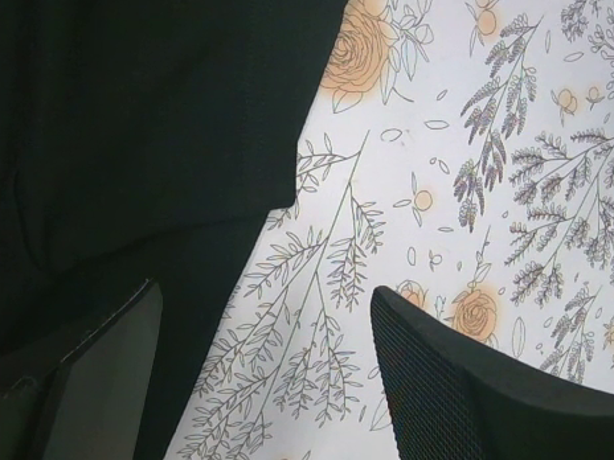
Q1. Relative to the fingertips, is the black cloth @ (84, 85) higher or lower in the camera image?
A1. higher

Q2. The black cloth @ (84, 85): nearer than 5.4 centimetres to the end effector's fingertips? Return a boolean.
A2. false

